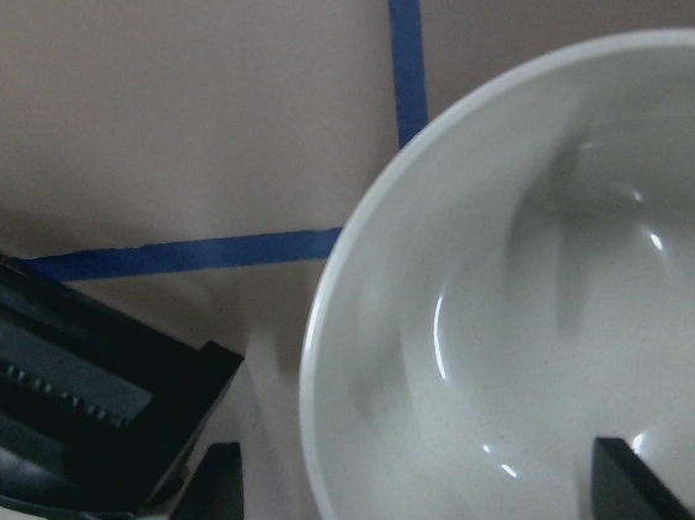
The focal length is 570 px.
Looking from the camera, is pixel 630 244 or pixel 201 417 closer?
pixel 201 417

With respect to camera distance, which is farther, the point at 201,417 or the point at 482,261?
the point at 482,261

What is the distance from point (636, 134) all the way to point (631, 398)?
9.1 cm

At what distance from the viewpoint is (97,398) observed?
0.148 meters

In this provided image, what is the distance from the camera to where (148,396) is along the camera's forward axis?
0.154 m

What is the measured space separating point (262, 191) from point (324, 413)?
83 millimetres

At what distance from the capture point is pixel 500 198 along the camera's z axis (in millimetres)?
174

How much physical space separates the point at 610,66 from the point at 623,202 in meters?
0.066

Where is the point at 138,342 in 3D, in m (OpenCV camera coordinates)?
(-0.063, 0.025, 0.175)

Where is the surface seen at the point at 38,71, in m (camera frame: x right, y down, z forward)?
(-0.098, -0.060, 0.182)

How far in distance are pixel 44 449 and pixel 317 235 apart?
0.095 metres

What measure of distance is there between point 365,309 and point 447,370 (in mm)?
45

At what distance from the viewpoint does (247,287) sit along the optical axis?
0.191 m

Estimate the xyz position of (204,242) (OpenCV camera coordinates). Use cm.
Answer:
(-4.7, -0.6, 18.9)

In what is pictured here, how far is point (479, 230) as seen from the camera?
0.587 feet

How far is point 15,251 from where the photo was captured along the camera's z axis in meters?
0.191

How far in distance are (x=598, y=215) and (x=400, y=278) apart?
6.6cm

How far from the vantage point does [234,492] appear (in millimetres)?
141

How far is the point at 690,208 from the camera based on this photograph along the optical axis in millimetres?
167

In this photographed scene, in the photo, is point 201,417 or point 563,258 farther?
point 563,258

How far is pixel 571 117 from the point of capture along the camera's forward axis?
0.475 feet
